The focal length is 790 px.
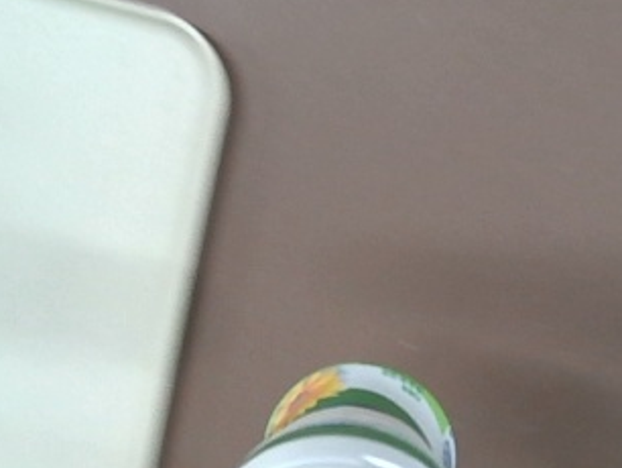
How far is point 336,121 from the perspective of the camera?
0.355m

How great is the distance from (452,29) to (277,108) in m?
0.085

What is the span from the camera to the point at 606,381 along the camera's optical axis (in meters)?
0.356

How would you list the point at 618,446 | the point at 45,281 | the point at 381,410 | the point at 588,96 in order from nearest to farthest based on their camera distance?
the point at 381,410
the point at 588,96
the point at 618,446
the point at 45,281

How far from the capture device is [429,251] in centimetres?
35.9

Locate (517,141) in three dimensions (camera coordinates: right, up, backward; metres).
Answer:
(0.092, 0.041, -0.344)

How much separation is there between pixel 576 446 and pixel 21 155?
29.7 cm

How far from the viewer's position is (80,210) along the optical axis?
38.1cm

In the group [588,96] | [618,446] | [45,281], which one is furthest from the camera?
[45,281]

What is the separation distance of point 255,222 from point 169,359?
3.14 inches

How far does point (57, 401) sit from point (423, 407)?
0.853 feet

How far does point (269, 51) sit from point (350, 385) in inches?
7.95

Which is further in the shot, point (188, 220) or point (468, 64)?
point (188, 220)

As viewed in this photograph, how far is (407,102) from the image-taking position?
0.349 m

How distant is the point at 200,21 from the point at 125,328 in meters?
0.149

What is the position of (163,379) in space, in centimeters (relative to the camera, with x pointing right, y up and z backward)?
(-7.1, -7.1, -38.8)

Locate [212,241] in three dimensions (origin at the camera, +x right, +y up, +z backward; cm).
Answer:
(-4.5, -0.4, -37.4)

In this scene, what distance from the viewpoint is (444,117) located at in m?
0.347

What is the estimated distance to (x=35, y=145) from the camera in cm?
37.9

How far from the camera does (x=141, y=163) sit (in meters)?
0.372

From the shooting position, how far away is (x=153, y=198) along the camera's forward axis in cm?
37.4

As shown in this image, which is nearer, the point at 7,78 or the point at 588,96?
the point at 588,96

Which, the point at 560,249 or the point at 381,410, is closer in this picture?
the point at 381,410
